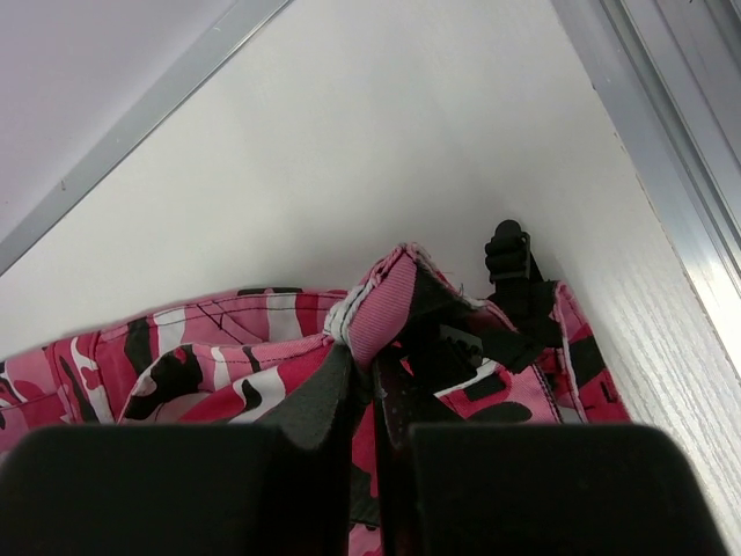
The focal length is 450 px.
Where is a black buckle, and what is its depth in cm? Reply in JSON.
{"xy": [507, 249], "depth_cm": 19.9}
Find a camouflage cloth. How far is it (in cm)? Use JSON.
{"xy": [220, 358], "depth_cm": 23.9}
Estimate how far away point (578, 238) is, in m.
0.191
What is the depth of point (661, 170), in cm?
17.7
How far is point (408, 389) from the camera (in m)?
0.095
